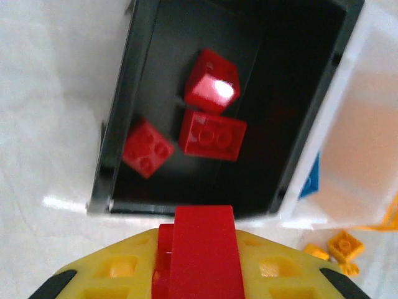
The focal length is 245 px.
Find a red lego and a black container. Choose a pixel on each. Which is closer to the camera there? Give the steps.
Red lego: pixel (204, 239), depth ≈ 7.2 cm
Black container: pixel (121, 112), depth ≈ 11.1 cm
Comparison: 7.2 < 11.1
Closer: red lego
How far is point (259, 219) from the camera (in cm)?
17.8
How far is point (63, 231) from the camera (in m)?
0.204
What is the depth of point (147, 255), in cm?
7.0
